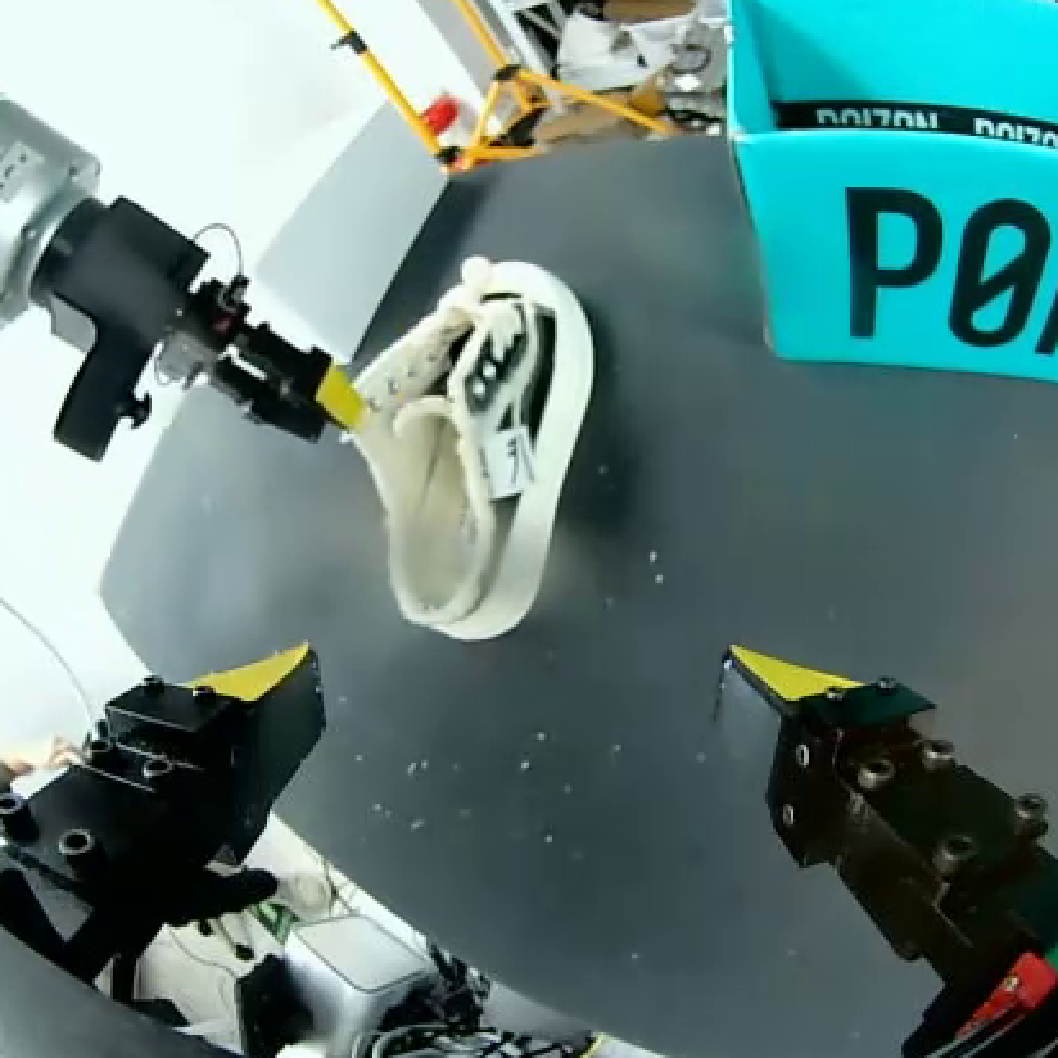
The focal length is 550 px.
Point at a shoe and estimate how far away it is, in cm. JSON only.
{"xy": [473, 437], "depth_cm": 28.4}
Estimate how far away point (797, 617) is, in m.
0.234
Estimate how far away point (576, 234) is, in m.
0.443
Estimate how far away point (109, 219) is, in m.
0.176
